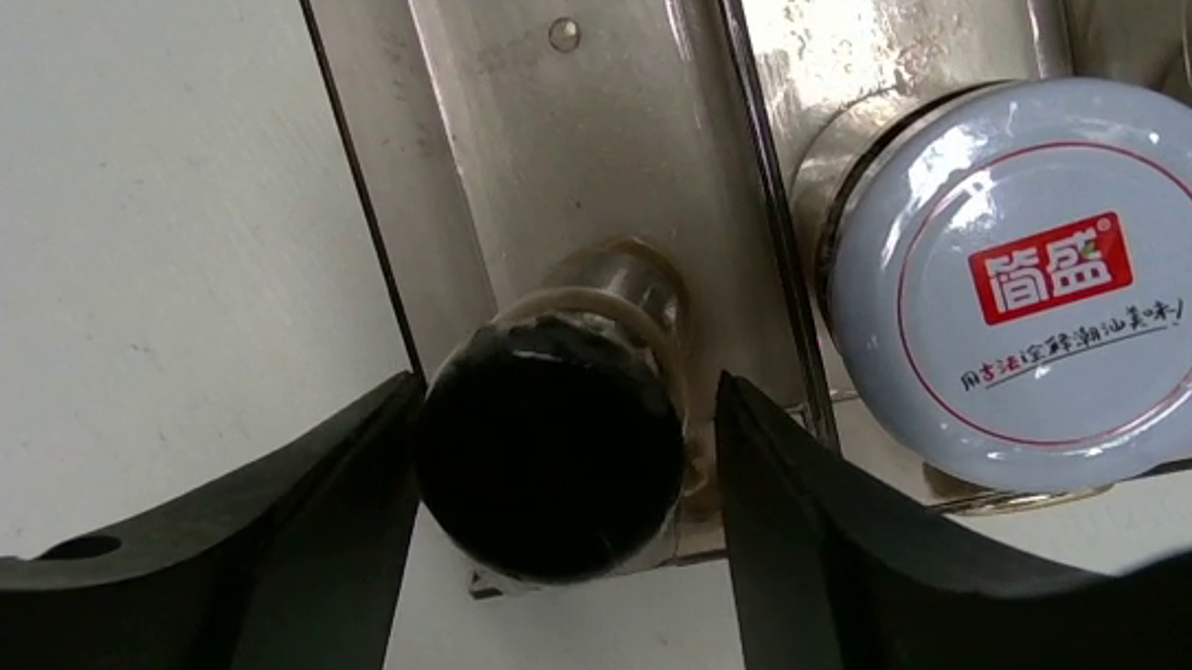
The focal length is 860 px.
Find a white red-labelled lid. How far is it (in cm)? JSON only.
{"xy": [1056, 275], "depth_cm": 12.1}
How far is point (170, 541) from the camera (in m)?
0.076
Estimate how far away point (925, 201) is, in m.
0.122
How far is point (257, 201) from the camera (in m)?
0.237
